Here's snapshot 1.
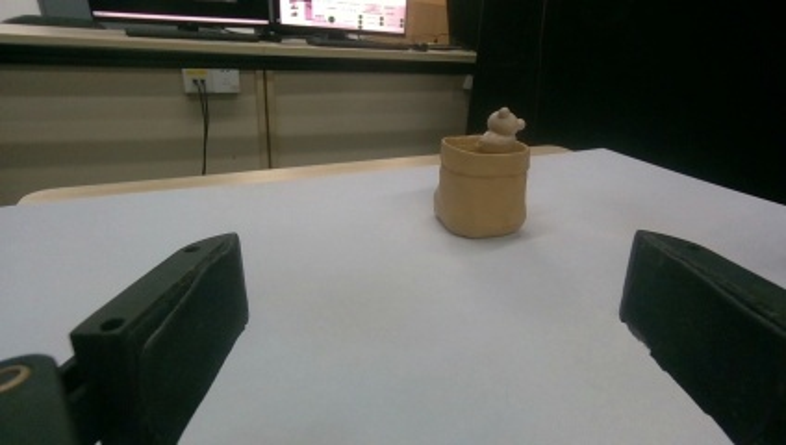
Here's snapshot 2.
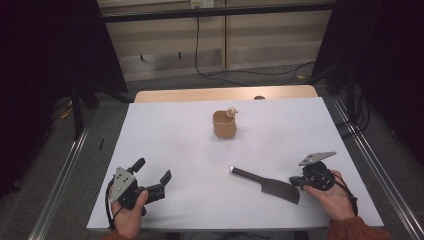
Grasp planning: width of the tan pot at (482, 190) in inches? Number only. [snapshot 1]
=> 2.9
